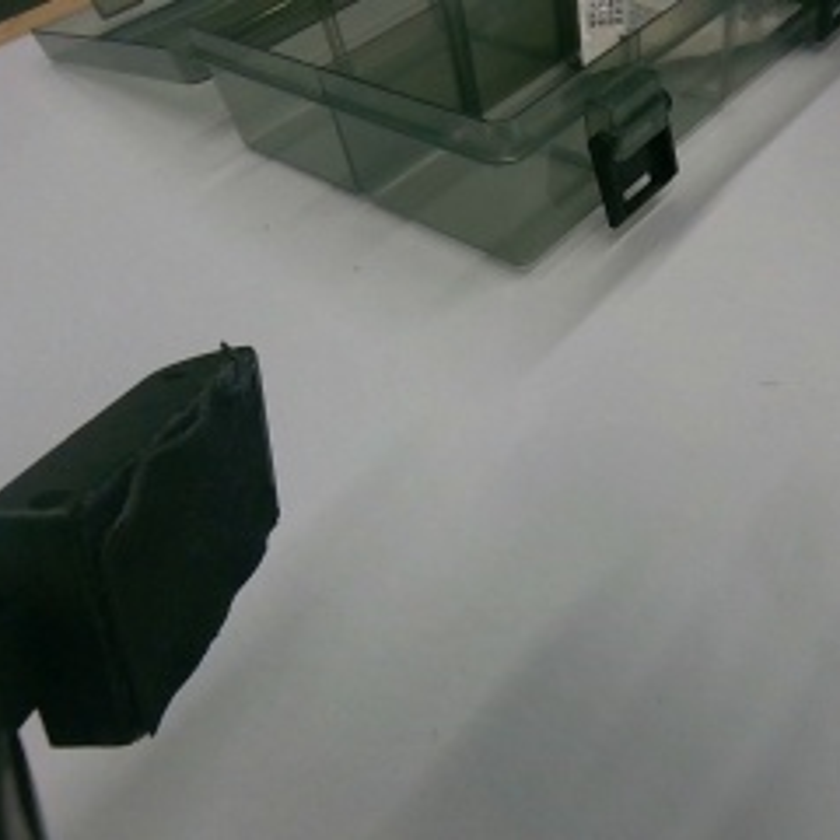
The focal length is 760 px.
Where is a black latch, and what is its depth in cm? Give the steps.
Location: (631, 138)
Edge pixels: (624, 80), (639, 209)
Apparent size = √((639 − 624)² + (209 − 80)²) = 130 px
Real size ≈ 3.1 cm
Distance = focal length × real size ÷ apparent size = 760 × 3.1 ÷ 130 = 18.1 cm
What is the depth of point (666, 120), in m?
0.194
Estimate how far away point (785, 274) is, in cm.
18.6
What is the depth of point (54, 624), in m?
0.066
